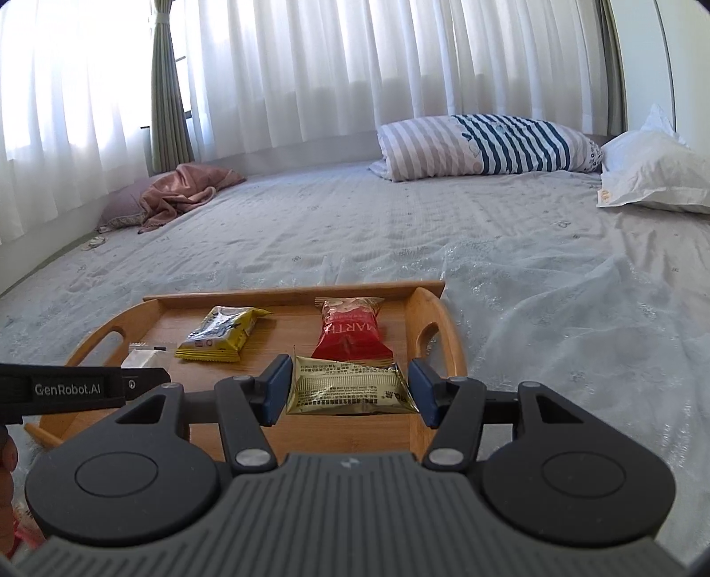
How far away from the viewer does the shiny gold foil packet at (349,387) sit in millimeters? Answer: 132
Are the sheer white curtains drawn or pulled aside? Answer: The sheer white curtains are drawn across.
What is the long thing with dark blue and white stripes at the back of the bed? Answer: It looks like a long pillow or a rolled-up piece of bedding.
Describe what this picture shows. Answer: A black gripper holds a small gold packet over a wooden tray with other small packets on it, on a bed in a room with white curtains.
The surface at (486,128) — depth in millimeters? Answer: 1049
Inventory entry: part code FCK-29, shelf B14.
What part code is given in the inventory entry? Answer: The part code is FCK-29.
